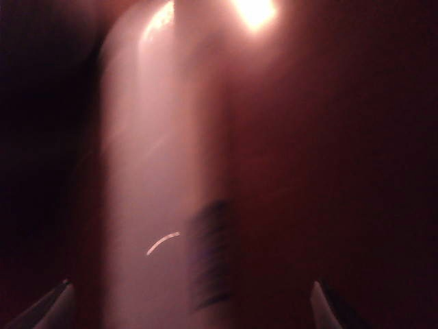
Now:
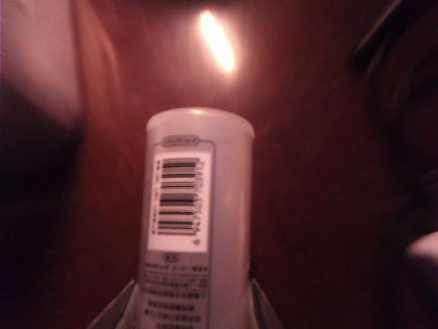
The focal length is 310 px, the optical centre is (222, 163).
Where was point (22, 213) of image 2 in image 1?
[49, 132]
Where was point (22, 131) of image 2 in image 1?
[34, 25]
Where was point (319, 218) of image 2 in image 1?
[382, 107]
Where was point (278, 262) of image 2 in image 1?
[334, 161]
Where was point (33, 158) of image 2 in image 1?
[52, 69]
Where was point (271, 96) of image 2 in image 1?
out of view
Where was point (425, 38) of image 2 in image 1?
out of view
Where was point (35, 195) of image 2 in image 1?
[60, 112]
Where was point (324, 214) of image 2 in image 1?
[388, 102]
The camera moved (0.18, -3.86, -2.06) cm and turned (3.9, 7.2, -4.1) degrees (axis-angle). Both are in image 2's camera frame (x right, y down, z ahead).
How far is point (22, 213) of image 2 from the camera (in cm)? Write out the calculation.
Same point in image 1: (49, 132)
Lens distortion: small
Without the rotation = (49, 132) rotated by (-3.9, -7.2, 4.1) degrees = (-3, 137)
Parallax in y = 137 − 213 = -76 px
Pixels from centre = 137 − 163 = -26 px
Depth = (focal length × move down − pixels from centre × move ahead) ÷ parallax = (310 × (-3.86) − (-26) × (-2.06)) ÷ (-76) = (-1196.6 − 53.56) ÷ (-76) = -1250.16 ÷ (-76) = 16.4 cm
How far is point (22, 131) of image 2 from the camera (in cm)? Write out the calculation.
Same point in image 1: (34, 25)
Lens distortion: small
Without the rotation = (34, 25) rotated by (-3.9, -7.2, 4.1) degrees = (-6, 24)
Parallax in y = 24 − 131 = -107 px
Pixels from centre = 24 − 163 = -139 px
Depth = (focal length × move down − pixels from centre × move ahead) ÷ parallax = (310 × (-3.86) − (-139) × (-2.06)) ÷ (-107) = (-1196.6 − 286.34) ÷ (-107) = -1482.94 ÷ (-107) = 13.9 cm
